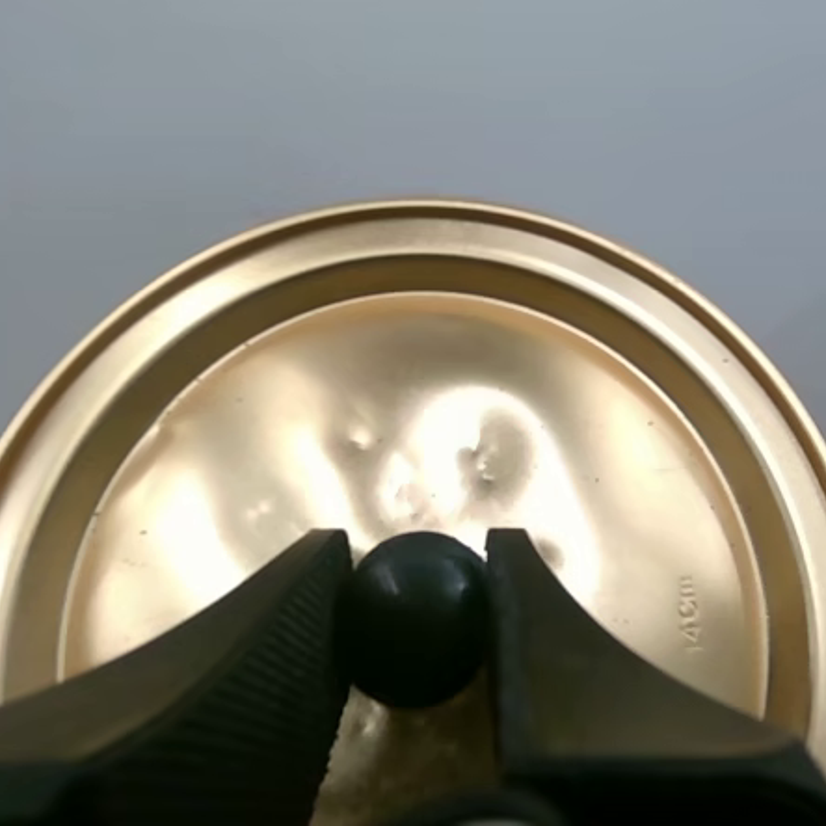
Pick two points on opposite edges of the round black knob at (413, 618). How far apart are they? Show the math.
Actual span ~ 2.7 cm
Edges: (413, 534), (413, 707)
Span in pixels = 707 - 534 = 173 px
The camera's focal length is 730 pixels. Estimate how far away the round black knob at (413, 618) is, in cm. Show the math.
Distance from the camera = focal length * actual span / span in pixels = 730 * 2.7 / 173 = 11.4 cm
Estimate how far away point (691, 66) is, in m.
0.334
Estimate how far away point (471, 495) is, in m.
0.142
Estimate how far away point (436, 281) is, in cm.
15.5
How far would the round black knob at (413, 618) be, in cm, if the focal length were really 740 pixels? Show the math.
Distance from the camera = focal length * actual span / span in pixels = 740 * 2.7 / 173 = 11.5 cm
